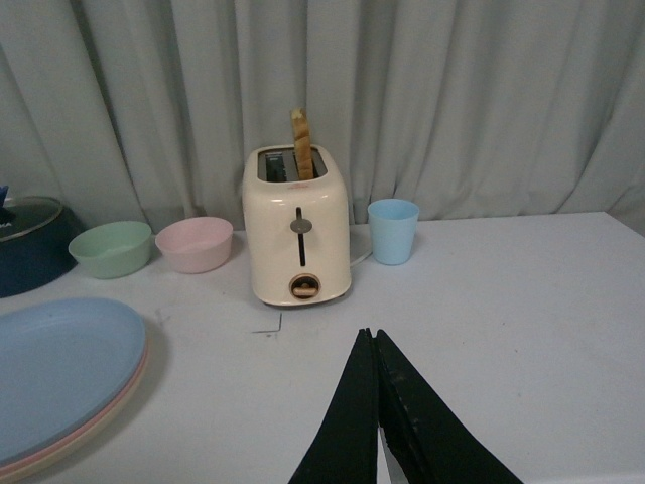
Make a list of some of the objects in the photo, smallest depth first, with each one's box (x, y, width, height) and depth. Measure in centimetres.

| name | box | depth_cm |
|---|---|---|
| cream toaster | [243, 145, 108, 161] | 44.7 |
| plate | [0, 298, 146, 172] | 45.3 |
| bread slice | [291, 108, 23, 72] | 50.3 |
| dark blue pot | [0, 197, 82, 100] | 56.5 |
| light blue cup | [368, 199, 51, 66] | 58.2 |
| green bowl | [69, 221, 83, 58] | 67.3 |
| pink bowl | [155, 217, 78, 56] | 67.9 |

